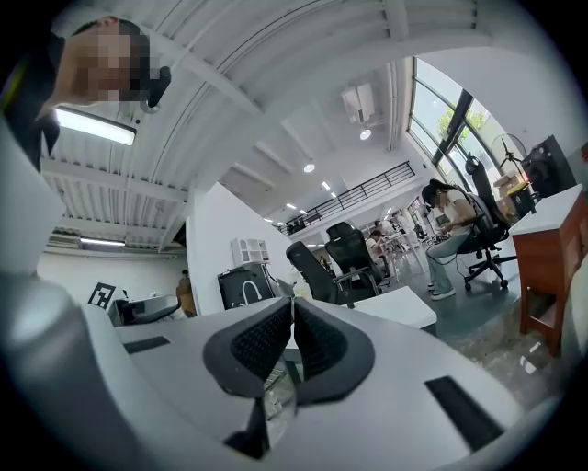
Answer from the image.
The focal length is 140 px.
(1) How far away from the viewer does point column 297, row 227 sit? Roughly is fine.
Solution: 7.4 m
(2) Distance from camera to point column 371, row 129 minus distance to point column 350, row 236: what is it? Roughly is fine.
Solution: 3.2 m
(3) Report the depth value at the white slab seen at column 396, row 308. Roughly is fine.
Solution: 0.5 m
